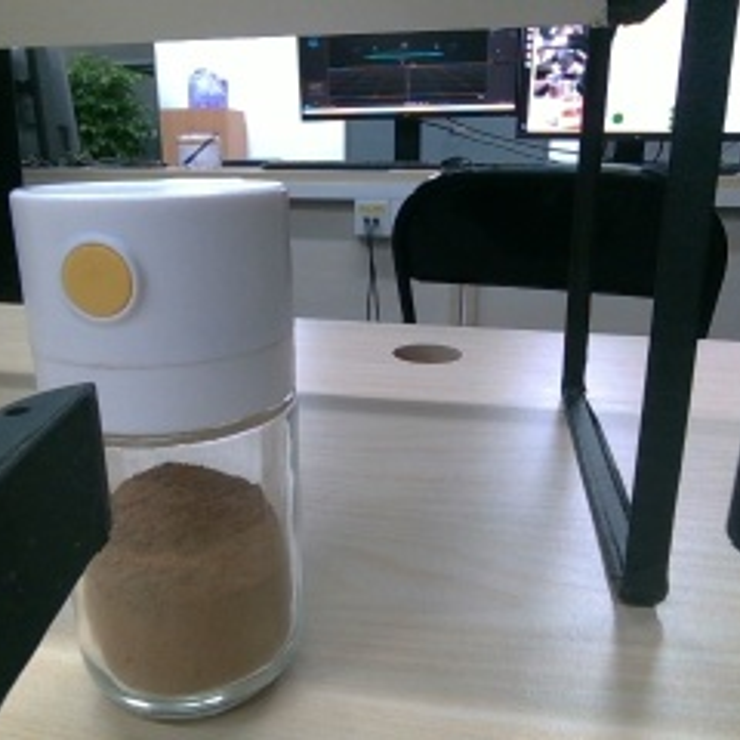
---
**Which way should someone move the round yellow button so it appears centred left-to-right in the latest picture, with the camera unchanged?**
Right

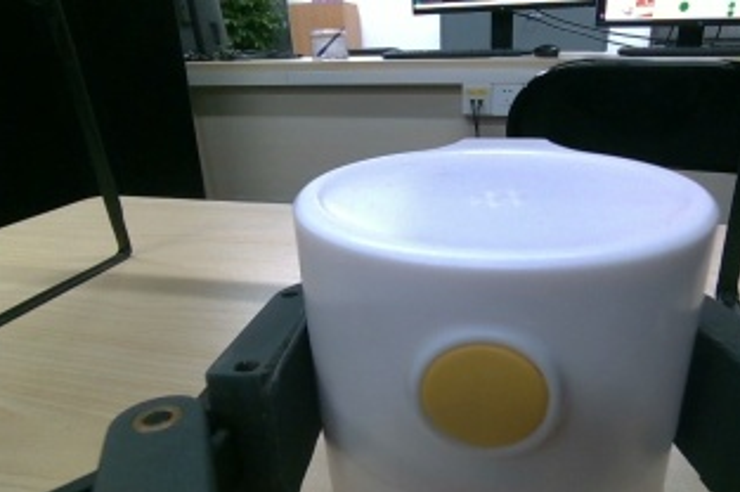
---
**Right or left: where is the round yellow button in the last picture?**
Right

